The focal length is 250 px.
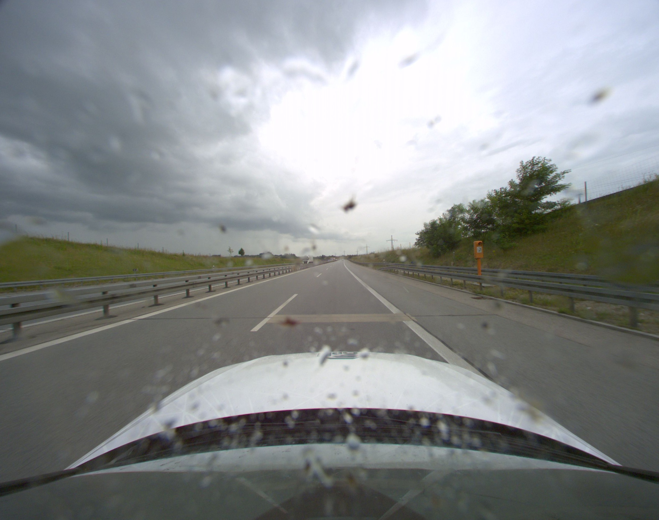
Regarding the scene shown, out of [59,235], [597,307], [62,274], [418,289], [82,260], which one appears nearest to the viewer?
[597,307]

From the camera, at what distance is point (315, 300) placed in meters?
9.51

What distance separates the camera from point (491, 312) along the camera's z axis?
274 inches

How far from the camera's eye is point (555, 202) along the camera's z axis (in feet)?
52.9

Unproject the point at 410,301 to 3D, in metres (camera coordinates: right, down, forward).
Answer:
(2.73, 1.53, 8.83)

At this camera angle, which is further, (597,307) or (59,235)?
(59,235)

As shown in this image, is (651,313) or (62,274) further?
(62,274)

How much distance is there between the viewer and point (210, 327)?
567 cm

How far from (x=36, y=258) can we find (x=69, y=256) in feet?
11.2

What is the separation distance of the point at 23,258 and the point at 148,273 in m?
9.65

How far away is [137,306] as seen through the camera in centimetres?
973

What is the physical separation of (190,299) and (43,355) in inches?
255

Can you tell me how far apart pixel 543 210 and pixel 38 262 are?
39.5 m

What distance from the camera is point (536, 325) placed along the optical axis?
5.52m

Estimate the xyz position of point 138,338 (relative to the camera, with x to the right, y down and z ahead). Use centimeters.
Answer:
(-394, 158, 498)

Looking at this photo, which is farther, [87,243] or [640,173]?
[87,243]

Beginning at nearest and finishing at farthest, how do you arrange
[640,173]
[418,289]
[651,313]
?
[651,313] < [418,289] < [640,173]

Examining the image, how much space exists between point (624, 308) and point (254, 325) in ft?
30.2

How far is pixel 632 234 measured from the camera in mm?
9739

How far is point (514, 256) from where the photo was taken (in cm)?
1454

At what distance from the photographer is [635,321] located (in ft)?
17.5

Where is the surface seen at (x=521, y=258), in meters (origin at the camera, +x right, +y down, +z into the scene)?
(10.48, 0.01, 13.82)

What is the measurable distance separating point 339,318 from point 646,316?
6.92m
